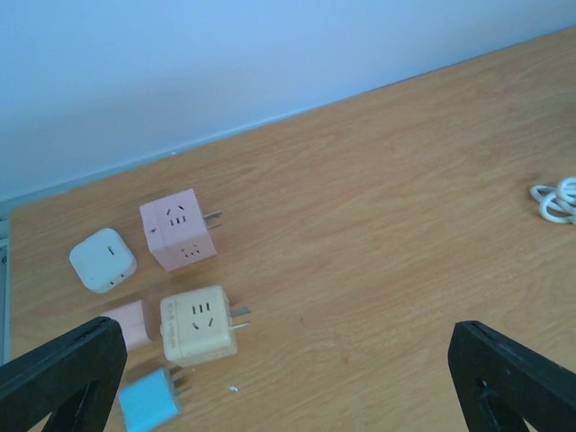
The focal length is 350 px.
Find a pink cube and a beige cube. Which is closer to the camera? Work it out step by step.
Pink cube: at (178, 229), depth ≈ 35.3 cm
Beige cube: at (200, 324), depth ≈ 30.6 cm
Comparison: 30.6 < 35.3
Closer to the camera: beige cube
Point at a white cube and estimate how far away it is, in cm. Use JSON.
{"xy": [103, 259], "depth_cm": 38.6}
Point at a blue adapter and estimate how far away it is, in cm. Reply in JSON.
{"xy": [151, 403], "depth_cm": 30.2}
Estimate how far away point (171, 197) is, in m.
0.374
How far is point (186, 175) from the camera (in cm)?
46.2
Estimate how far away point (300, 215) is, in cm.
42.6
